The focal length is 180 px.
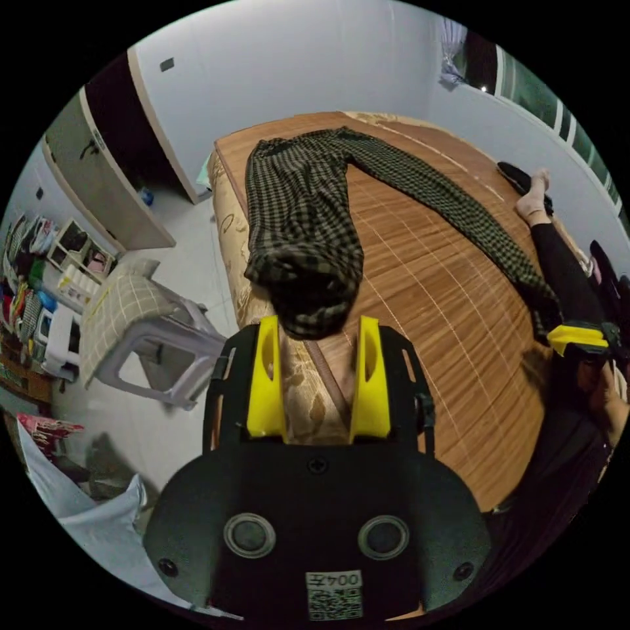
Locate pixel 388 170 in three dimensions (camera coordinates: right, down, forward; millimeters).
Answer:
(207, -444, 416)

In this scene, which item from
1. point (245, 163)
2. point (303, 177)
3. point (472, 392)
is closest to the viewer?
point (472, 392)

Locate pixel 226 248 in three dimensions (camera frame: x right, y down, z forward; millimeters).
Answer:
(-219, -171, 387)

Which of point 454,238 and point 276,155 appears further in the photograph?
point 276,155

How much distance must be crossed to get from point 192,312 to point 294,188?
786mm

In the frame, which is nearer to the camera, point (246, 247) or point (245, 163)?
point (246, 247)

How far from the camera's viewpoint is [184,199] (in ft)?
5.400

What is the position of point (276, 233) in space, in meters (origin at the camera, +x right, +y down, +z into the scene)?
(-0.081, -0.167, 0.329)

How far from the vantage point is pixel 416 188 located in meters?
0.394

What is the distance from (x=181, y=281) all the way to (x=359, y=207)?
1.387 m

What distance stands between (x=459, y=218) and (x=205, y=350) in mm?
1028

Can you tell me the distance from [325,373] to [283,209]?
0.352 meters

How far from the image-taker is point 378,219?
1.157 feet

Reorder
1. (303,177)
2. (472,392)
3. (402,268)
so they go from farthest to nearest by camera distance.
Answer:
(303,177)
(402,268)
(472,392)

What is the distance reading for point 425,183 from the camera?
0.405m

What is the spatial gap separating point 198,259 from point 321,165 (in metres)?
1.249

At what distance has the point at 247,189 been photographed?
0.399 m

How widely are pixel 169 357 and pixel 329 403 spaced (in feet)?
3.719

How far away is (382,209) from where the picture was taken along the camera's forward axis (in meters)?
0.366

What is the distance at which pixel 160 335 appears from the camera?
0.494m

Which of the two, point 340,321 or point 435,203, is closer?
point 340,321

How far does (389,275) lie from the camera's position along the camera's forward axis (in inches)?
11.70

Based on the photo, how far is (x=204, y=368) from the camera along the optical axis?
2.533 ft
